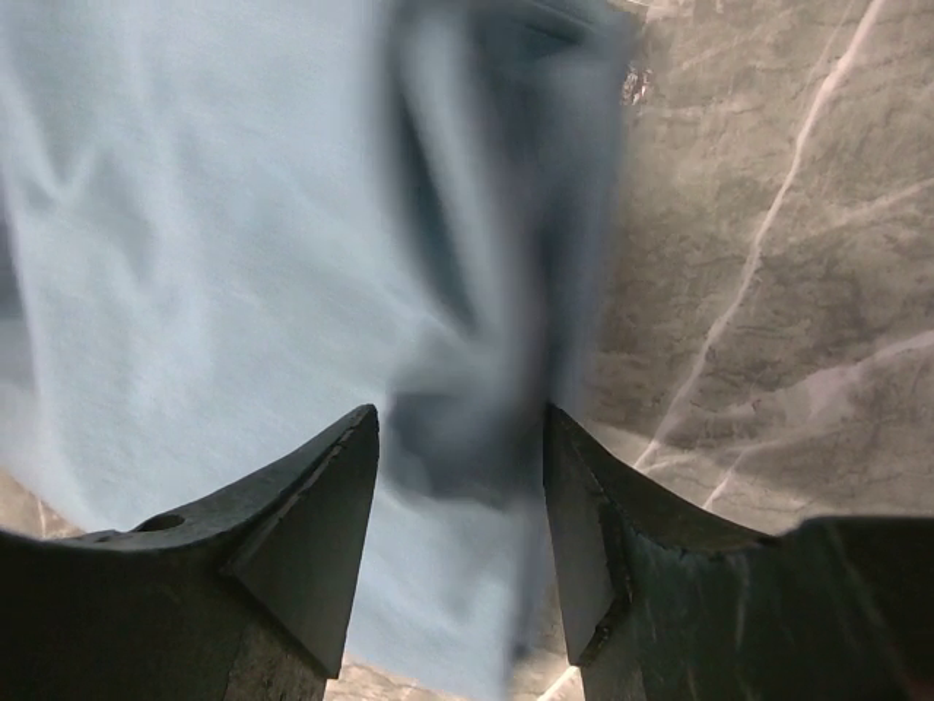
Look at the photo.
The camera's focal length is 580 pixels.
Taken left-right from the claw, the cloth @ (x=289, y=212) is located 47 millimeters to the left.
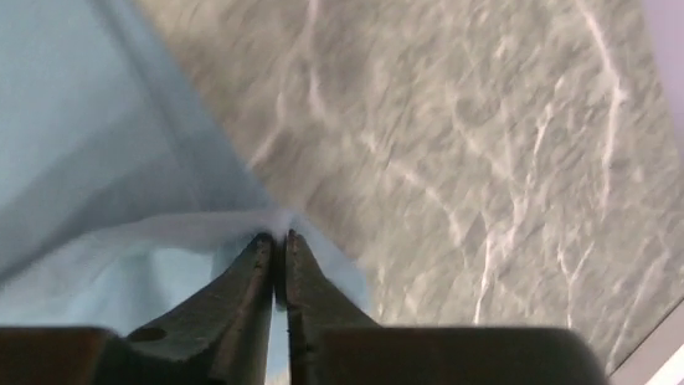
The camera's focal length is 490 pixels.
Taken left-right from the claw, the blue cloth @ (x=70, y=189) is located 77 millimeters to the left.
